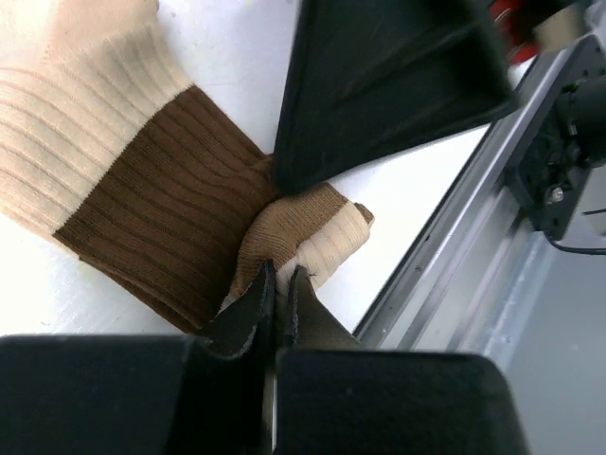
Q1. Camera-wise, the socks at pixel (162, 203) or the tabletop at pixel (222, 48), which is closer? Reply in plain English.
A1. The closer one is the socks.

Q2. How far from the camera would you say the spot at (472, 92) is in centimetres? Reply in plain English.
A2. The camera is 10.2 centimeters from the spot at (472, 92).

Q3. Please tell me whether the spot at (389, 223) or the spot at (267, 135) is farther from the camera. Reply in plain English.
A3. Looks like the spot at (389, 223).

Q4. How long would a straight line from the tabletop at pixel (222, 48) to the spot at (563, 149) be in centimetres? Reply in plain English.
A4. My estimate is 26.0 centimeters.

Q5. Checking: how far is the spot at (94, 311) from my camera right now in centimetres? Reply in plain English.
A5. About 13.1 centimeters from the camera.

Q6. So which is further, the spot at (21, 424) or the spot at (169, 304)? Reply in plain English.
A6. The spot at (169, 304) sits farther back.

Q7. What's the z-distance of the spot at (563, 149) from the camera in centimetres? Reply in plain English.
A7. Roughly 27.7 centimeters from the viewpoint.

